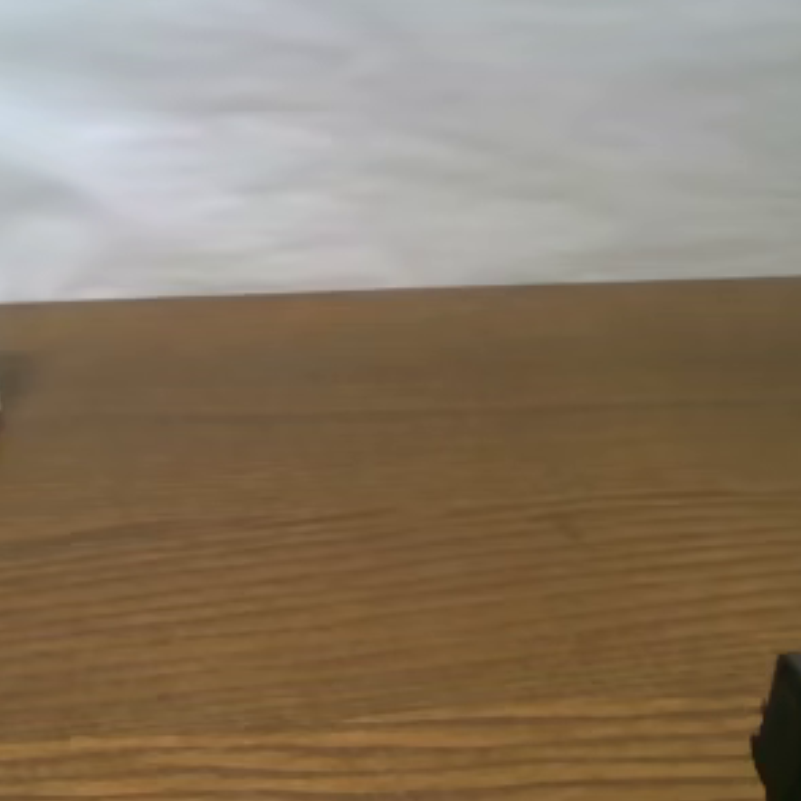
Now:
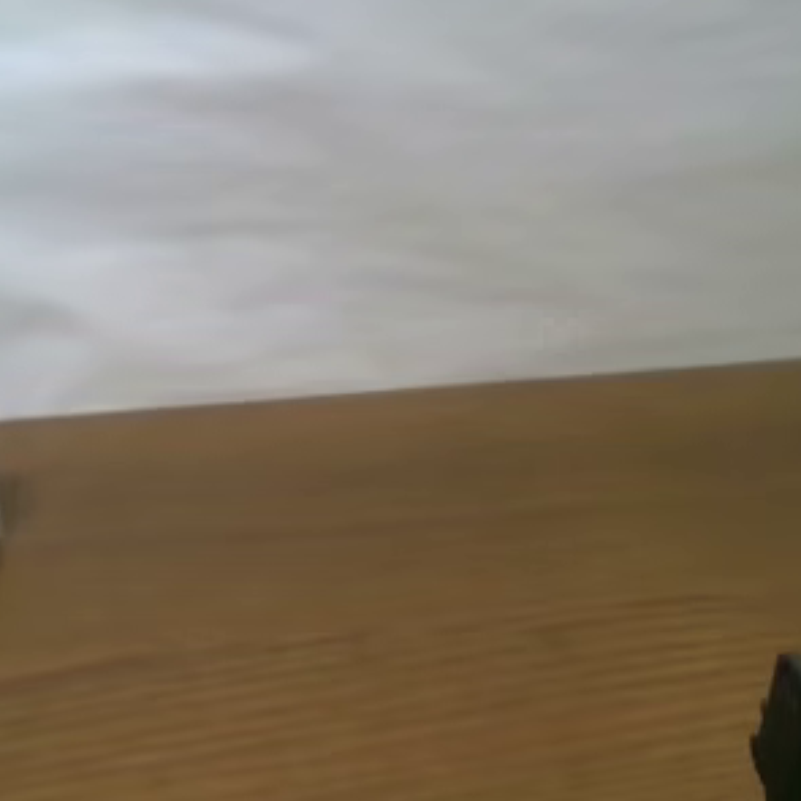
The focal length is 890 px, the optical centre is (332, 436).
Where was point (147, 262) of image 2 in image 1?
[160, 140]
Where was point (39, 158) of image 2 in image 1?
[50, 22]
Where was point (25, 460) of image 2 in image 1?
[29, 340]
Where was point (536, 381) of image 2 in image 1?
[554, 286]
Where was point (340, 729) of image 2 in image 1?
[344, 599]
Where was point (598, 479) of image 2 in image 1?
[615, 379]
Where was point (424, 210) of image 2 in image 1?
[449, 97]
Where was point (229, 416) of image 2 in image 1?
[239, 307]
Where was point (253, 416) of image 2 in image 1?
[264, 308]
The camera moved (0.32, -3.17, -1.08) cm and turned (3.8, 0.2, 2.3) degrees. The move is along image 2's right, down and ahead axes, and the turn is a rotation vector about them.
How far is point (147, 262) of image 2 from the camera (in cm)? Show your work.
Same point in image 1: (160, 140)
Lens distortion: small
With the camera's turn undone = (160, 140) rotated by (-3.8, -0.2, -2.3) degrees = (150, 211)
Shift in y = 211 - 262 = -51 px
Pixels from centre = 211 - 436 = -225 px
Depth = (focal length * move down - pixels from centre * move ahead) / shift = (890 * (-3.17) - (-225) * (-1.08)) / (-51) = (-2821.3 - 243) / (-51) = -3064.3 / (-51) = 60.1 cm
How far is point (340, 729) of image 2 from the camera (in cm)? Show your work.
Same point in image 1: (344, 599)
Lens distortion: small
With the camera's turn undone = (344, 599) rotated by (-3.8, -0.2, -2.3) degrees = (349, 660)
Shift in y = 660 - 729 = -69 px
Pixels from centre = 660 - 436 = 224 px
Depth = (focal length * move down - pixels from centre * move ahead) / shift = (890 * (-3.17) - 224 * (-1.08)) / (-69) = (-2821.3 - (-241.92)) / (-69) = -2579.38 / (-69) = 37.4 cm
